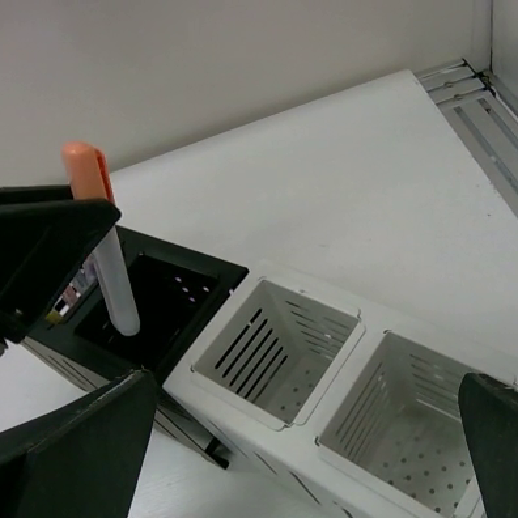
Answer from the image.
Which direction and how far sideways to align the fingertips with the white organizer at (x=351, y=421)? Use inches. -> Roughly 1in to the right.
Right or left: which way to slide the gripper toward the orange highlighter? -> left
how far forward must the claw go to be level with the orange highlighter
Use inches. -> Approx. 6in.
If you want to line up with the black organizer at (x=182, y=284), is it a left or a right move? -> Easy: left.
The black organizer at (x=182, y=284) — how far ahead of the fingertips along the approach axis? Use inches. -> Around 7in forward.
